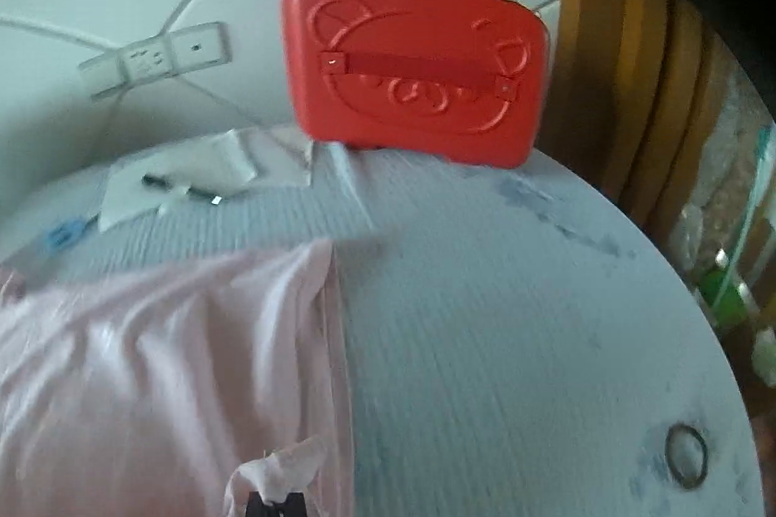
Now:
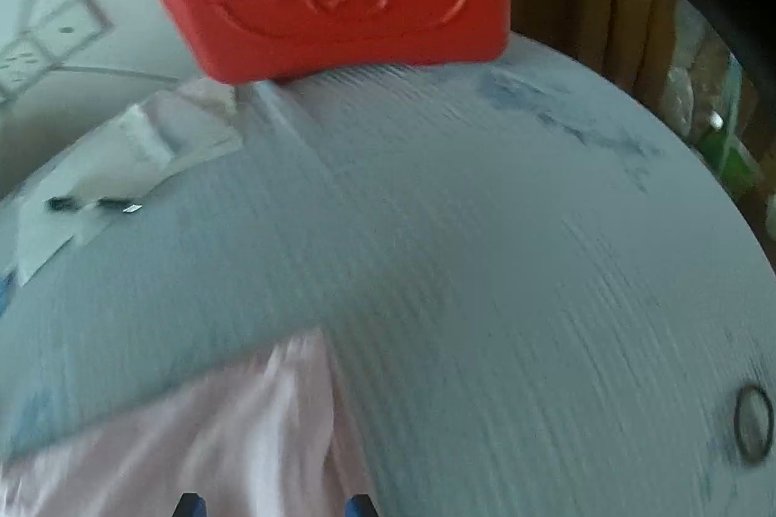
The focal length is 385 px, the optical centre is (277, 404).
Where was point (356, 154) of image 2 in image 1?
[392, 211]
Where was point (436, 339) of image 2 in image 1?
[421, 329]
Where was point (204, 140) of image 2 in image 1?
[281, 172]
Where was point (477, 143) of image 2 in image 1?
[479, 223]
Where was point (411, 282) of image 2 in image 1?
[410, 294]
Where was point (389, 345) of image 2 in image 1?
[388, 326]
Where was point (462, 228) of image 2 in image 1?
[453, 271]
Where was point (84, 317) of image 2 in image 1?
[160, 263]
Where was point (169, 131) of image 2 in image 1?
[256, 157]
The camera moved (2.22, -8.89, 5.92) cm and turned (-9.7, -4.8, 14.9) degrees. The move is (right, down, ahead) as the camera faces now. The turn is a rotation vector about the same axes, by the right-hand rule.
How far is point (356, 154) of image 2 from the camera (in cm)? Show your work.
Match in image 1: (392, 211)
Lens distortion: too large to triangulate
Depth by eye ≈ 21.5 cm
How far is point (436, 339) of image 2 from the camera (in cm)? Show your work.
Match in image 1: (421, 329)
Lens distortion: too large to triangulate
Depth by eye ≈ 17.2 cm
